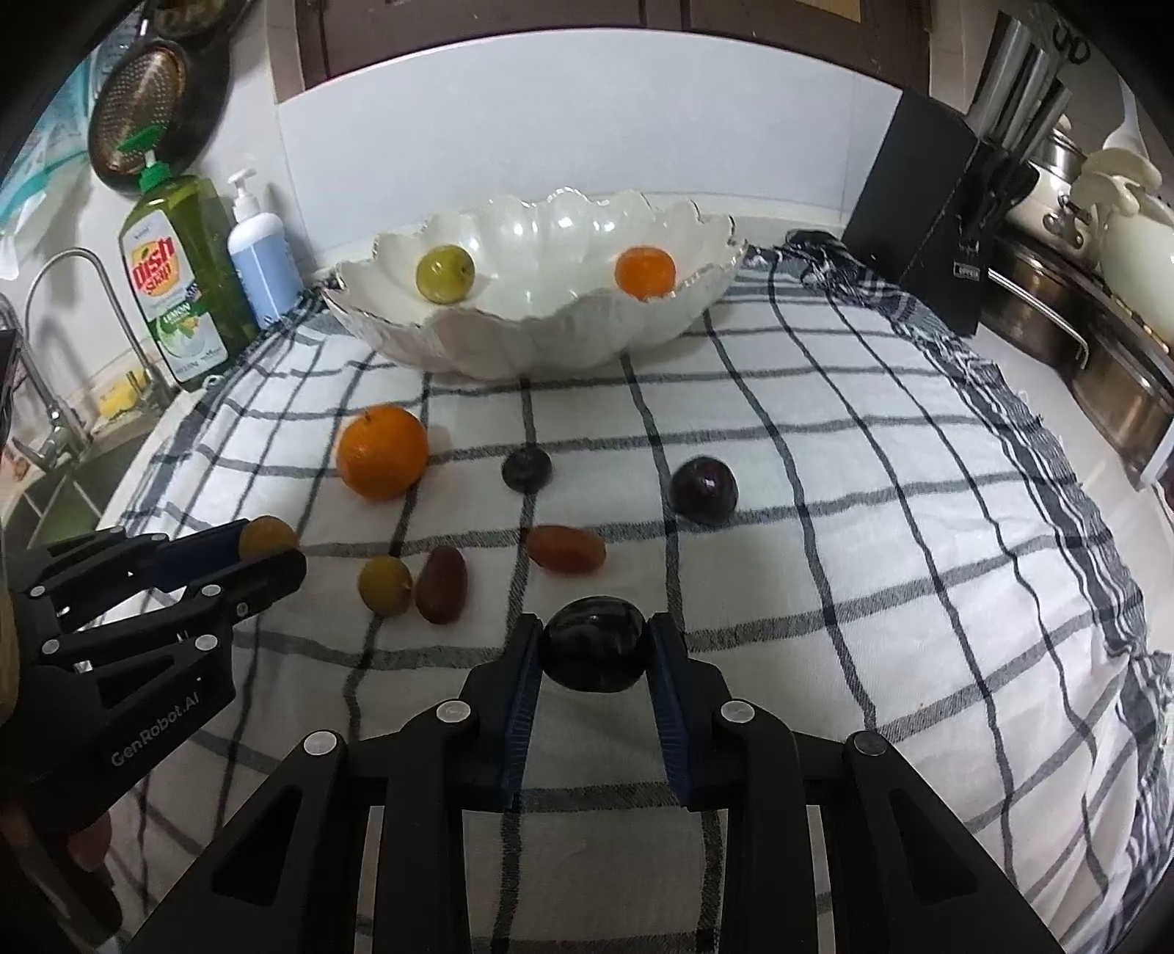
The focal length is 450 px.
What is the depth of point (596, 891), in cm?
9.8
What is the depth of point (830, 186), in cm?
36.8
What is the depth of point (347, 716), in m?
0.135
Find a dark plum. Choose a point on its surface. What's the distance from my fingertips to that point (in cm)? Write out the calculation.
Where the fingertips would meet: at (597, 629), depth: about 12.9 cm
Dark plum: at (593, 654), depth: about 10.5 cm
Ahead = object depth - fingertip depth = 10.5 - 12.9 = -2.4 cm
Right of the fingertips: about -0.1 cm
Down from the fingertips: about -0.1 cm
Distance = sqrt(ahead^2 + right^2 + down^2) = sqrt((-2.4)^2 + (-0.1)^2 + (-0.1)^2) = 2.4 cm
